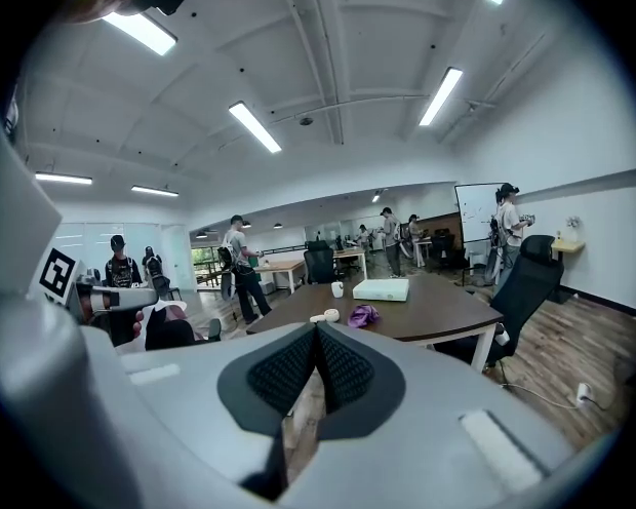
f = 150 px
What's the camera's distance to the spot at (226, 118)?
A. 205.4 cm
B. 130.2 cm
A. 205.4 cm

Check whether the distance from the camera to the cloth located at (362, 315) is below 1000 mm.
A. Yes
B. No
A. Yes

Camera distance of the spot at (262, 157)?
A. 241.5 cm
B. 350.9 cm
B. 350.9 cm

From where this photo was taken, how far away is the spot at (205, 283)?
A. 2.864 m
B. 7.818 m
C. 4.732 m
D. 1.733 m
C. 4.732 m

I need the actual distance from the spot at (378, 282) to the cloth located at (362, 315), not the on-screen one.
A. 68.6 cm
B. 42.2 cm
B. 42.2 cm

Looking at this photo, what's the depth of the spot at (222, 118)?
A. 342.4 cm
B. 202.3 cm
B. 202.3 cm

